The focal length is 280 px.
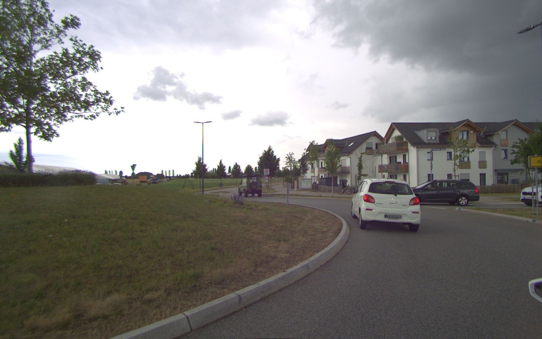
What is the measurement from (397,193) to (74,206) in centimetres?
776

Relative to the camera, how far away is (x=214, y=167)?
62.9 m

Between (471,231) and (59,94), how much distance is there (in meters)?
14.2

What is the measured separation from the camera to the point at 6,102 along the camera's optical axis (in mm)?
9432

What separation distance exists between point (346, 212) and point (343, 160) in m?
41.2

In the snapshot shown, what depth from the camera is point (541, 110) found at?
24.4m

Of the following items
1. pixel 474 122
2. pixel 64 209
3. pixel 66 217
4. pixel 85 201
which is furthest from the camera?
pixel 474 122

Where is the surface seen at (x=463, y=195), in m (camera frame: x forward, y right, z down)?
(16.61, 11.36, 1.40)

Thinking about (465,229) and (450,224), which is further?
(450,224)

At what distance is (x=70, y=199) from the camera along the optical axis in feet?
21.7

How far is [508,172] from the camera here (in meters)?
38.8

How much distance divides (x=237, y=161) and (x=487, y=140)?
2134 inches

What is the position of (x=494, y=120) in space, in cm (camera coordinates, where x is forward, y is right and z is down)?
(4049, 3235, -711)

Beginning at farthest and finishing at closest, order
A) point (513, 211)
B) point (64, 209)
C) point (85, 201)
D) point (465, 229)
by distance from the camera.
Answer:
point (513, 211) → point (465, 229) → point (85, 201) → point (64, 209)

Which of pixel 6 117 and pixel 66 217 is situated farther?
pixel 6 117

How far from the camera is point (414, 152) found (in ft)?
124

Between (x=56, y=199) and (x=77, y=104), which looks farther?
(x=77, y=104)

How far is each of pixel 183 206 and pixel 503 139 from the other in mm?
46790

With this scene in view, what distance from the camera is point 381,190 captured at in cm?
754

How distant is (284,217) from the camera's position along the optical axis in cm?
853

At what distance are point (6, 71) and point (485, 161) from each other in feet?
158

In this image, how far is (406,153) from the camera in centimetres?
3980

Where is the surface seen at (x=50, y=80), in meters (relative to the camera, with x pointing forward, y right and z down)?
(10.75, -8.60, -3.36)
